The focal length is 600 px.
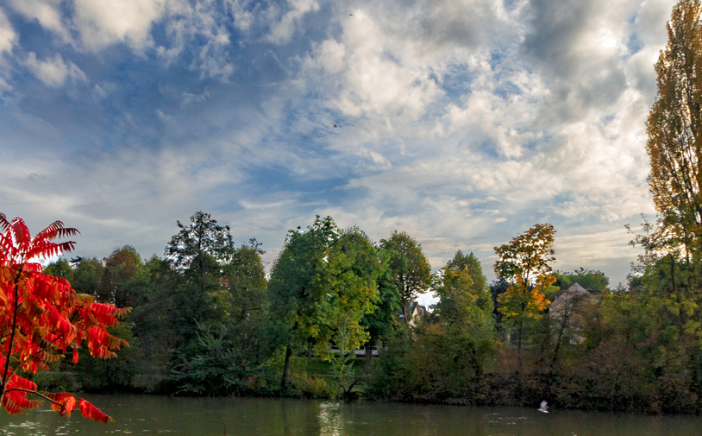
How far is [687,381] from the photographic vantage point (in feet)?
94.0

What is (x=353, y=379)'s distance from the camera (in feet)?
120

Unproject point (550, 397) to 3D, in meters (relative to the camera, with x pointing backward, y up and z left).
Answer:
(-31.19, -9.47, -10.27)

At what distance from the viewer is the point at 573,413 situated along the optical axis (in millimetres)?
28952

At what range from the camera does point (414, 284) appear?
57.8 meters

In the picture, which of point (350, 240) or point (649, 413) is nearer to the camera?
point (649, 413)

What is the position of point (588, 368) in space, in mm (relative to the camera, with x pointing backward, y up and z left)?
(-30149, -7615, -11689)

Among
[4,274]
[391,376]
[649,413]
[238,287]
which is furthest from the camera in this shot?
[238,287]

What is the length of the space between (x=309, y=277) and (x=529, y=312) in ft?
43.4

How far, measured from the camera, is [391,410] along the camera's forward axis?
30.5 metres

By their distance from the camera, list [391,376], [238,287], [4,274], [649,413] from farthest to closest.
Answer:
[238,287]
[391,376]
[649,413]
[4,274]

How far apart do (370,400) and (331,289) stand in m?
7.19

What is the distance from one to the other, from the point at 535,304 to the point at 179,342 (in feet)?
73.1

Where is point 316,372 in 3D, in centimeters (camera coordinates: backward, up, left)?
(-3820, -1022, 236)

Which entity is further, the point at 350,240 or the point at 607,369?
the point at 350,240

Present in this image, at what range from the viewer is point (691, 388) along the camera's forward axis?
1138 inches

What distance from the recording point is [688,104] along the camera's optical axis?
3138 centimetres

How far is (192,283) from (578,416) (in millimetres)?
24820

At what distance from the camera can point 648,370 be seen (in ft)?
95.9

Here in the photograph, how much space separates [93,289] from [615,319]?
4164 cm

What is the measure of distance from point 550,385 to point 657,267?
7.84m

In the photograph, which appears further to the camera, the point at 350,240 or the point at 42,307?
the point at 350,240

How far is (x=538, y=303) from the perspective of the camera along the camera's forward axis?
32.5 metres
